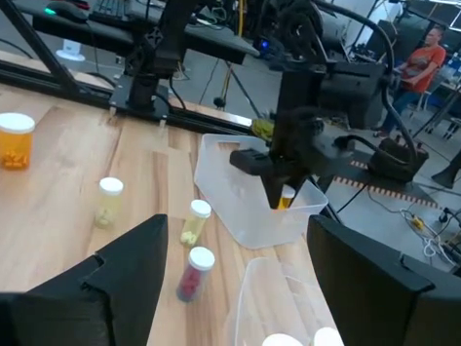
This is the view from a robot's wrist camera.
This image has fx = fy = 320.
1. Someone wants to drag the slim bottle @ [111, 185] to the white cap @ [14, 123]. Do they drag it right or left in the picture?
Left
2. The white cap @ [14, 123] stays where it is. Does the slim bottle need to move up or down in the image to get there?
Up
